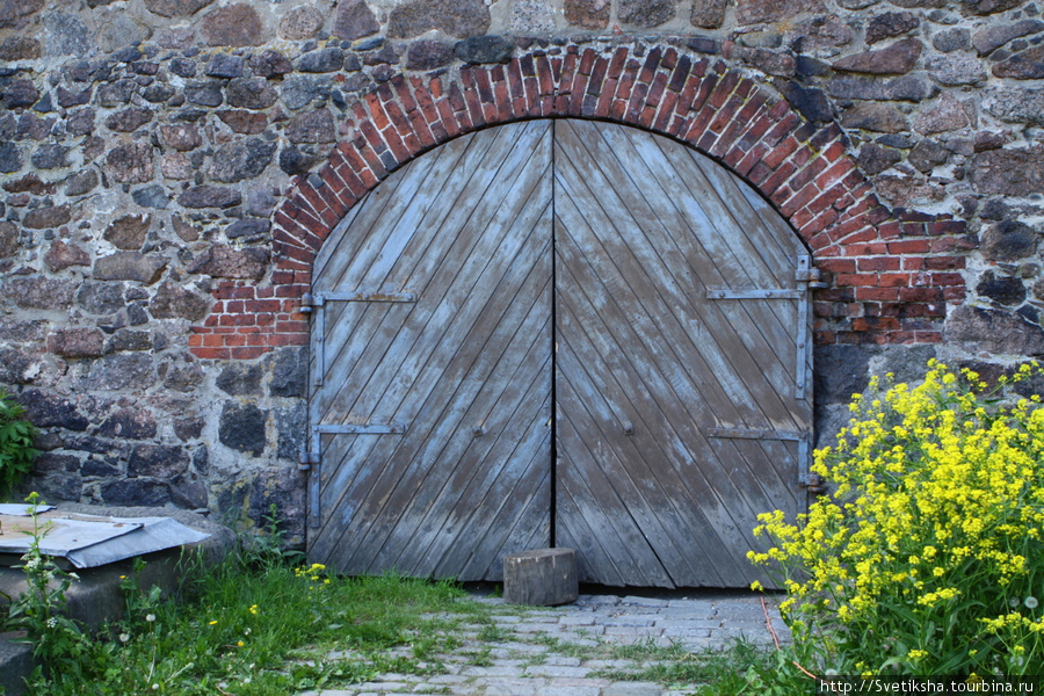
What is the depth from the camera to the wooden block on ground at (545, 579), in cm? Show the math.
Edge pixels: (503, 576), (577, 576)
Physical size across the line of sight ≈ 37.2 cm
Size in pixels = 577 − 503 = 74 px
Focal length ≈ 910 px
Depth = focal length × physical size ÷ size in pixels = 910 × 37.2 ÷ 74 = 457.5 cm
